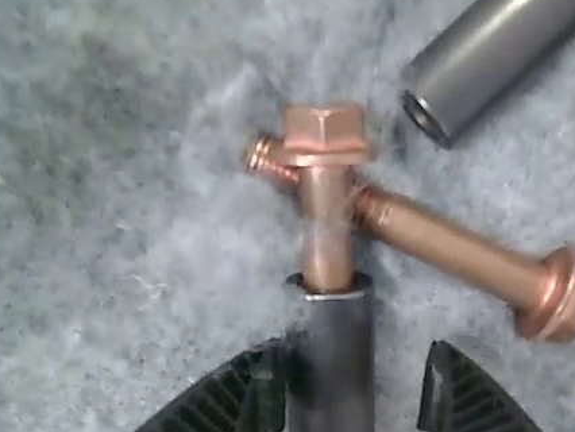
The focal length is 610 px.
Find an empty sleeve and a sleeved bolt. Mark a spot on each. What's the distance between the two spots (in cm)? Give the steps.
Empty sleeve: pixel (491, 45), depth: about 11.6 cm
Sleeved bolt: pixel (332, 398), depth: about 12.3 cm
Gap in the image plane: about 7.5 cm
Depth gap = 12.3 - 11.6 = 0.7 cm
Total distance = sqrt(gap in the image plane^2 + depth gap^2) = sqrt(7.5^2 + 0.7^2) = 7.5 cm
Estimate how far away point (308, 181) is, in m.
0.119
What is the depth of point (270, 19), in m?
0.123
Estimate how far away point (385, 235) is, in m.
0.124
